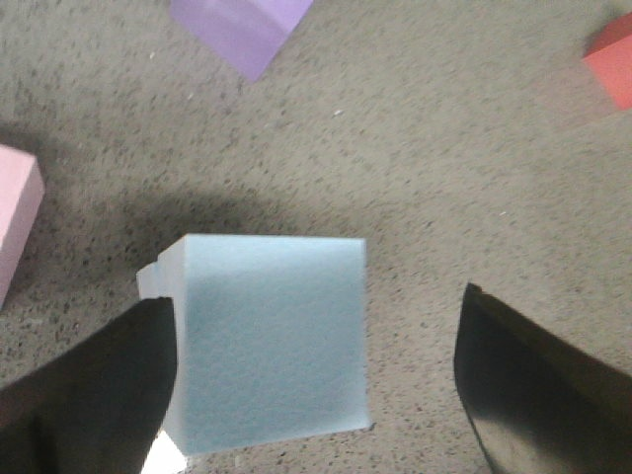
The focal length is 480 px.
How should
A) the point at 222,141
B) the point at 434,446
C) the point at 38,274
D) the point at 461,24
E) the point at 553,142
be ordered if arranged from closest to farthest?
1. the point at 38,274
2. the point at 222,141
3. the point at 434,446
4. the point at 461,24
5. the point at 553,142

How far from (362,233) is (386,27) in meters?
0.148

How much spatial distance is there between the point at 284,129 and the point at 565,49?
0.281 meters

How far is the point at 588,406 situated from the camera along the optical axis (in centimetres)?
6.8

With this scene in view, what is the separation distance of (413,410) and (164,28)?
0.268 meters

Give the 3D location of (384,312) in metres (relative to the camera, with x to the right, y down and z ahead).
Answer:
(0.042, 0.061, 0.303)

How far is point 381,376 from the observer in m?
0.295

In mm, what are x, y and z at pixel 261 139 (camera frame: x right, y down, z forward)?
(-33, -44, 286)

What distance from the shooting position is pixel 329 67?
1.031ft

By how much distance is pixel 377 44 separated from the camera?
1.097 ft

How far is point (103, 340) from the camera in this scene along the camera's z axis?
0.086 meters

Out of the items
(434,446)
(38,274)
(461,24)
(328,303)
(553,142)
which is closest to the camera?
(328,303)

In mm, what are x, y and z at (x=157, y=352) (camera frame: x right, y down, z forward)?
(-33, 28, 100)

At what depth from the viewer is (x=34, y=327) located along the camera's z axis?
222 mm

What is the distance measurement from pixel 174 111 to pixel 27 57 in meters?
0.072

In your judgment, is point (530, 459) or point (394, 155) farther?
point (394, 155)

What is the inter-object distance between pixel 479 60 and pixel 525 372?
33.8cm

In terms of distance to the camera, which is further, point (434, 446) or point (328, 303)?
point (434, 446)

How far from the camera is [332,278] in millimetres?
157

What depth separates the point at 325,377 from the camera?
151 millimetres

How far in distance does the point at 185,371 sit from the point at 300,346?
0.114 ft

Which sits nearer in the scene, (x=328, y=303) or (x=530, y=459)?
(x=530, y=459)

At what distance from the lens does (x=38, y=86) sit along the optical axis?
239 millimetres
